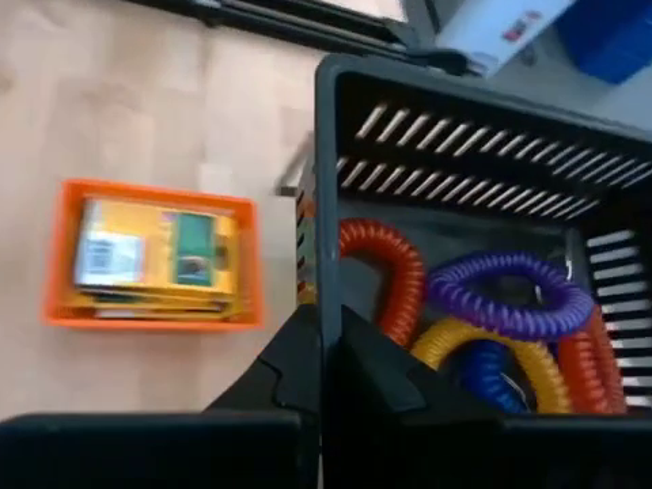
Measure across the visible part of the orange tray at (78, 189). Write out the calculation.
True size ≈ 15.2 cm
Edges: (50, 253), (258, 258)
Apparent size = sqrt((258 - 50)^2 + (258 - 253)^2) = 208 px
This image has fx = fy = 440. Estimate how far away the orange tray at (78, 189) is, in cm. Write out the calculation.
Distance = focal length * true size / apparent size = 440 * 15.2 / 208 = 32.2 cm
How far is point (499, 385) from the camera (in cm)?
16.8
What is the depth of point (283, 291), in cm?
41.4
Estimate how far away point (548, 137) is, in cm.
15.5
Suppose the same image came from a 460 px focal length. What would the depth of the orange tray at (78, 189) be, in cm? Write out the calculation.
Distance = focal length * true size / apparent size = 460 * 15.2 / 208 = 33.6 cm
